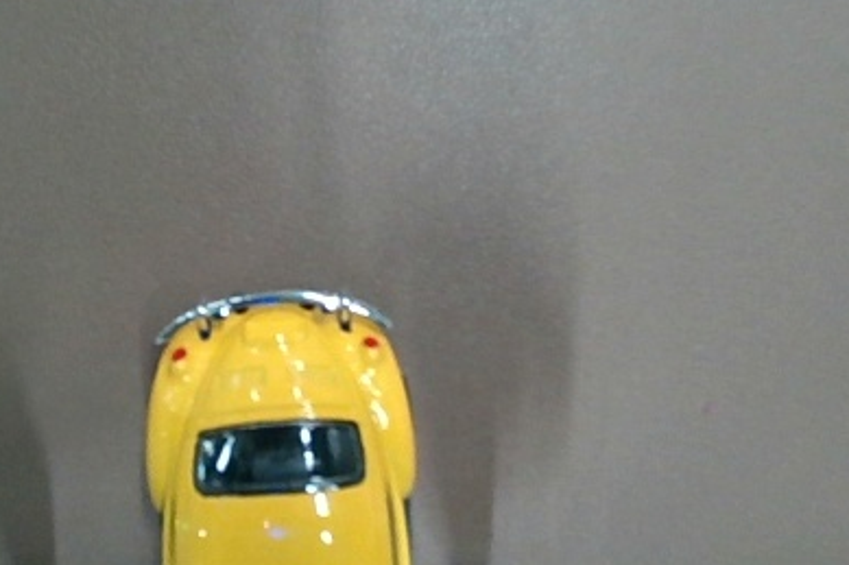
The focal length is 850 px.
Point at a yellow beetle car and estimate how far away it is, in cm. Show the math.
Pixel: (282, 443)
Opposite edges: (164, 560), (408, 549)
Span in the image = √((408 - 164)² + (560 - 549)²) = 244 px
Real span ≈ 3.6 cm
Depth = focal length × real span / span in the image = 850 × 3.6 / 244 = 12.5 cm
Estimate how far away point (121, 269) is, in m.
0.140
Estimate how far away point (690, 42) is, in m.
0.140
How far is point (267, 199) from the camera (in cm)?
14.0
